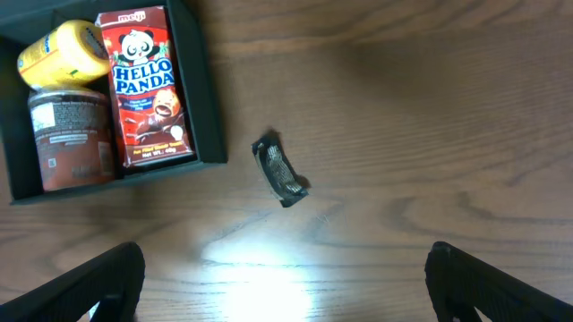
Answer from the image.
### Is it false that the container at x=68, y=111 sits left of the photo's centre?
no

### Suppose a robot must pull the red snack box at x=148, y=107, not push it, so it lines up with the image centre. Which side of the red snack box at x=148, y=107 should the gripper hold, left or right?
right

